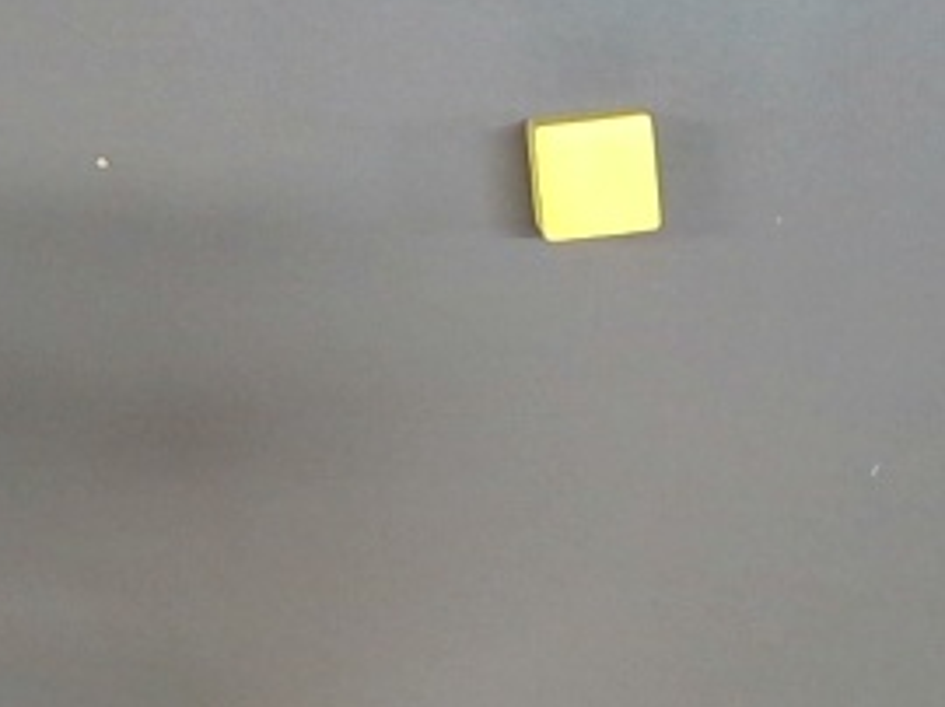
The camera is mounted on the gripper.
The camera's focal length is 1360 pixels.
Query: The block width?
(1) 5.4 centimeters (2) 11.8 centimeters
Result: 1
